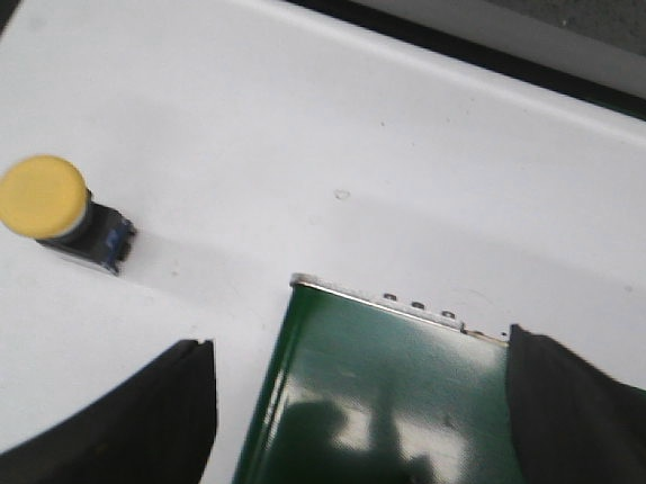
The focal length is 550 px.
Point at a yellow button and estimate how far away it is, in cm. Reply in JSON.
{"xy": [43, 191], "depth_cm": 24.9}
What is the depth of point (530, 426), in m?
0.11
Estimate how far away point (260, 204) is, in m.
0.33
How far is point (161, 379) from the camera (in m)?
0.09
